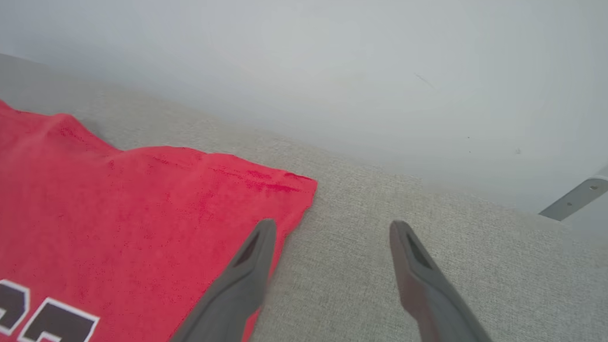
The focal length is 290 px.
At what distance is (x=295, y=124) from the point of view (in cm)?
44.4

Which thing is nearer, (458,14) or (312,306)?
(312,306)

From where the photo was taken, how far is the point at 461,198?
27.3 centimetres

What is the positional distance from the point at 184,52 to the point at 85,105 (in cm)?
14.0

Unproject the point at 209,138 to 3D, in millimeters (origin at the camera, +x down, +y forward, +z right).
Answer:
(-32, 304, -95)

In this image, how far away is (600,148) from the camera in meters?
0.309

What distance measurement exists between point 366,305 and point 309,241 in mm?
64

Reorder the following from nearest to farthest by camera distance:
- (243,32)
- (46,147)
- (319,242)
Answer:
1. (319,242)
2. (46,147)
3. (243,32)

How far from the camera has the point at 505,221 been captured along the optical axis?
25.9 centimetres

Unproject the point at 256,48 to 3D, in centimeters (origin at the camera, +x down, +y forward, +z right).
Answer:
(-15.0, 36.2, -5.8)

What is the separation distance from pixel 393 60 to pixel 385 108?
6.6cm

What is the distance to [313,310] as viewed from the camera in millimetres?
198

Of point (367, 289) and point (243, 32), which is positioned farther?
point (243, 32)

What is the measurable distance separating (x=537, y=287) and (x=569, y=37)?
22.7cm

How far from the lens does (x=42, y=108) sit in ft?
1.047

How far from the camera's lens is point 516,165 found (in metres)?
0.367

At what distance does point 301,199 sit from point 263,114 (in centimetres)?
22.9

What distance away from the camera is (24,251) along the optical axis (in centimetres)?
22.0

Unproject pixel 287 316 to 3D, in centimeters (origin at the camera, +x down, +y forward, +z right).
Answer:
(10.0, 19.6, -1.1)

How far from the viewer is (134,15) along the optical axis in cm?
38.3

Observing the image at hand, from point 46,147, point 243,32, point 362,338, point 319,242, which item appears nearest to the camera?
point 362,338

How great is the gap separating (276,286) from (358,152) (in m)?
0.285
